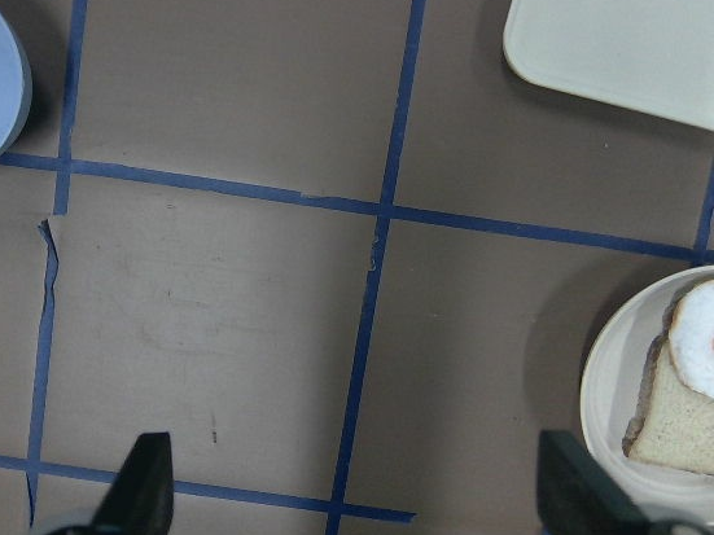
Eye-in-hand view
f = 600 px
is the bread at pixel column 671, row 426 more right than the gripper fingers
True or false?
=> True
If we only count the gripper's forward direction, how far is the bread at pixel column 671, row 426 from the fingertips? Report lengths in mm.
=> 277 millimeters
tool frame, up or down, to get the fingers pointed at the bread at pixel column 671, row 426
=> Down
